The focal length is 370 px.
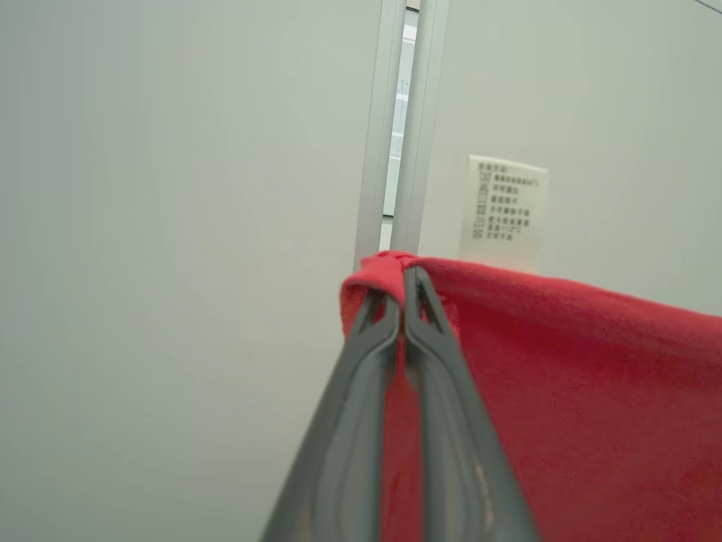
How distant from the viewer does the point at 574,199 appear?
1.695 ft

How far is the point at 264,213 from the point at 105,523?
0.460m

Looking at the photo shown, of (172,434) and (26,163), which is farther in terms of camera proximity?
(172,434)

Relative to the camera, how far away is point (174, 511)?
1.653ft

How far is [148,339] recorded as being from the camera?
447 millimetres

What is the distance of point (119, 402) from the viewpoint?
45.7cm

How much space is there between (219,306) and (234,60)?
287 millimetres

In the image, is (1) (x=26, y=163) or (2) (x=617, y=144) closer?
(1) (x=26, y=163)

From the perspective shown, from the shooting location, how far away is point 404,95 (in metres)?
0.460

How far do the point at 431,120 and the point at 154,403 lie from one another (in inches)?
19.59

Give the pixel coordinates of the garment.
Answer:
(622, 391)

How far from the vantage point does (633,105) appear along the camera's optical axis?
512 millimetres

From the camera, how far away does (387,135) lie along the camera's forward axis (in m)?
0.463

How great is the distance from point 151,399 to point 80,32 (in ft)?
1.374

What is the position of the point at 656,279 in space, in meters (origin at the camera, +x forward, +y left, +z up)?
(0.560, -0.487, -0.015)

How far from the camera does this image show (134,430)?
0.470 metres

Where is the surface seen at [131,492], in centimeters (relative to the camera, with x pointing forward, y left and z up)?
(49.0, 29.6, -28.7)
